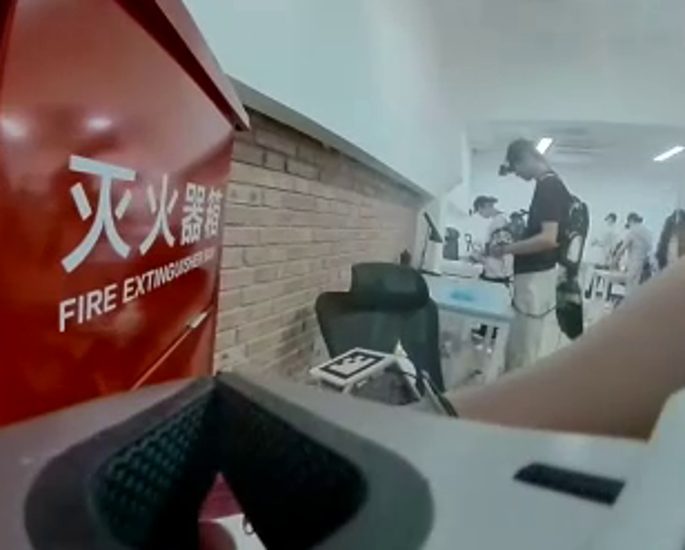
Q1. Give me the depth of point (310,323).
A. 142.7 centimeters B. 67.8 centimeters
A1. A

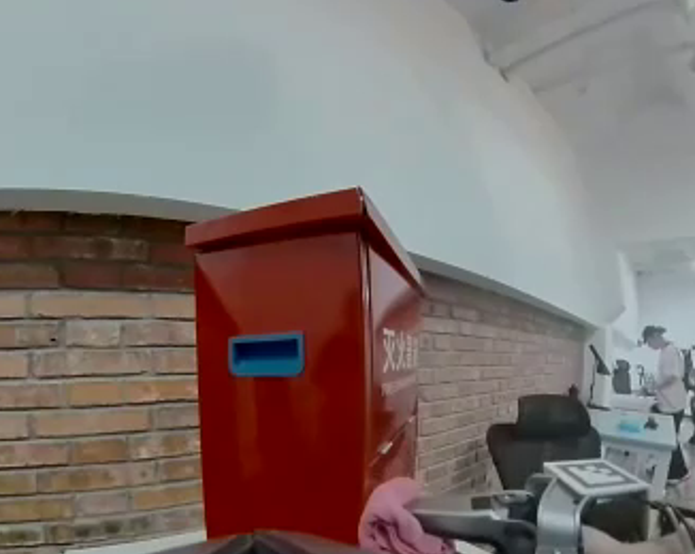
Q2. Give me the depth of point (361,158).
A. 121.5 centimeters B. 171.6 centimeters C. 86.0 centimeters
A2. C

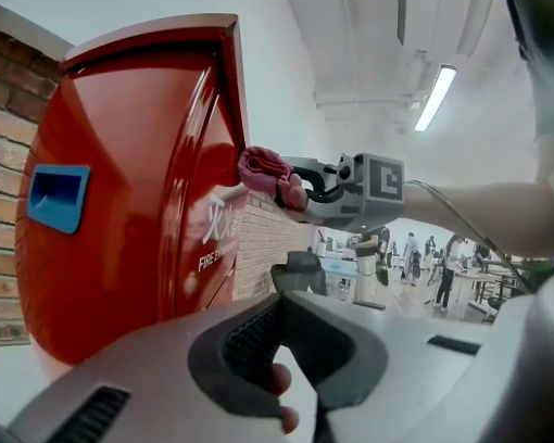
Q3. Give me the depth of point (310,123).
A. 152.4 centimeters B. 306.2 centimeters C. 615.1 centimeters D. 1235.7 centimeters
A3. A

